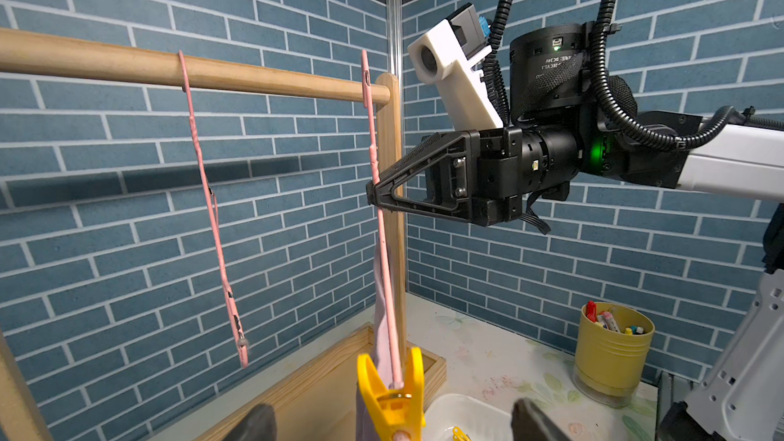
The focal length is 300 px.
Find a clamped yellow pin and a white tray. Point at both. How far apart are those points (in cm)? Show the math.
Clamped yellow pin: at (391, 418), depth ~ 14.4 cm
White tray: at (454, 410), depth ~ 54.1 cm
Difference across the image ~ 24.1 cm
Depth difference = 54.1 - 14.4 = 39.7 cm
Distance = sqrt(difference across the image**2 + depth difference**2) = sqrt(24.1**2 + 39.7**2) = 46.4 cm
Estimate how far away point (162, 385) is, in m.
0.594
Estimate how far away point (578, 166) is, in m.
0.275
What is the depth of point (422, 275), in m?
1.083
